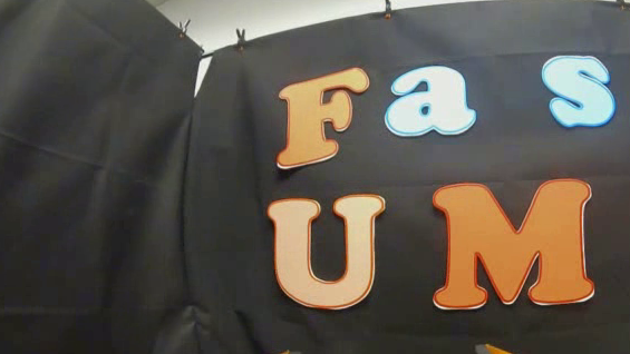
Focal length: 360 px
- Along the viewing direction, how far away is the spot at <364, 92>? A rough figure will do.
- 97 centimetres
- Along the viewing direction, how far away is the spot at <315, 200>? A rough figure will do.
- 93 centimetres
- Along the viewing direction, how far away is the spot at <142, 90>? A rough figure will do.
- 98 centimetres
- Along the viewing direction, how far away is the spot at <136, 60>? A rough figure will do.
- 96 centimetres
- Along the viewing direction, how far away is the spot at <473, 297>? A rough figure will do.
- 68 centimetres
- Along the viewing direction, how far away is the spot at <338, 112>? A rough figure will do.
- 98 centimetres
